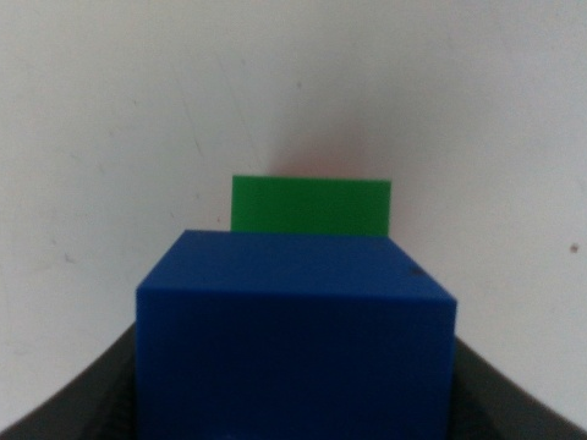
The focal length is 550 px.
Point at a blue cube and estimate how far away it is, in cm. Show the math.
Location: (295, 324)
Edges: (136, 335), (453, 335)
Apparent size = 453 − 136 = 317 px
Physical size ≈ 5.2 cm
Depth = focal length × physical size ÷ apparent size = 550 × 5.2 ÷ 317 = 9.0 cm
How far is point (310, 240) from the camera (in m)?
0.146
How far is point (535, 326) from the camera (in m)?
0.257
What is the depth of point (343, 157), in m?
0.261
